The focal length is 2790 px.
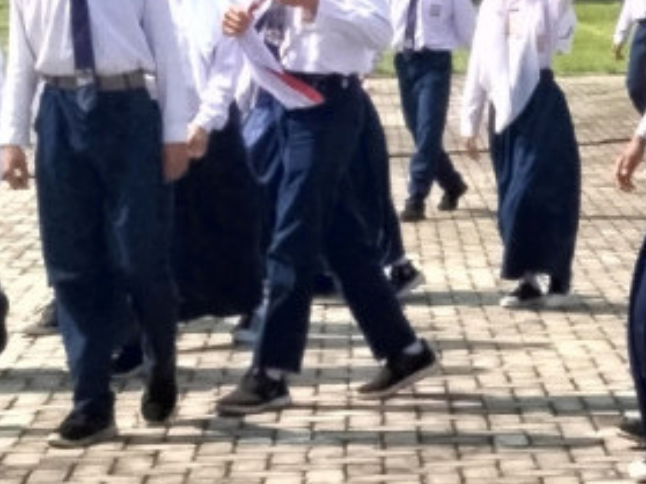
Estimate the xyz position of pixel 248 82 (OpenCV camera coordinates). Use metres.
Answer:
(-0.29, -0.64, 11.10)

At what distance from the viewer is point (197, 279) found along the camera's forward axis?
1135 cm

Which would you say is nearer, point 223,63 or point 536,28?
point 223,63

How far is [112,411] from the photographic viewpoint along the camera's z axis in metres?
8.88

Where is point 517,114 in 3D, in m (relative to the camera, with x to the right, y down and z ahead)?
(0.90, -0.59, 12.97)

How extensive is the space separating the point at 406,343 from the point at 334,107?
36.1 inches

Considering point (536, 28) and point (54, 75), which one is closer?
point (54, 75)

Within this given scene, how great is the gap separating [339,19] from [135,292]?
3.66 ft

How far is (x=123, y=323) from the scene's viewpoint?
9.90 metres

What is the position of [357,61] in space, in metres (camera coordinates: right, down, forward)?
(0.11, -0.59, 9.18)

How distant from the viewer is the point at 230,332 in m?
11.7

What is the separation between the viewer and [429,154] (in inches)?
620

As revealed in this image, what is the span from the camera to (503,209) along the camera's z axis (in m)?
12.7

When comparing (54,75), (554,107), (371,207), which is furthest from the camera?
(554,107)

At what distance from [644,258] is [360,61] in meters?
1.61

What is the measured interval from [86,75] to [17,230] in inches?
305

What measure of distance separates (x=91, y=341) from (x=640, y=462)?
71.3 inches

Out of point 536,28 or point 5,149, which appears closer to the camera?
point 5,149

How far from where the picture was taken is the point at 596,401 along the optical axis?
31.5ft

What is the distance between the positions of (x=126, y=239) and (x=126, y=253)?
0.15 ft

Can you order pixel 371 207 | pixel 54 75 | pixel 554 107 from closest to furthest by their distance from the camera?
pixel 54 75, pixel 371 207, pixel 554 107

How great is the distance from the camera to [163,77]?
882 centimetres

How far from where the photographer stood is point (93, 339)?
8849mm
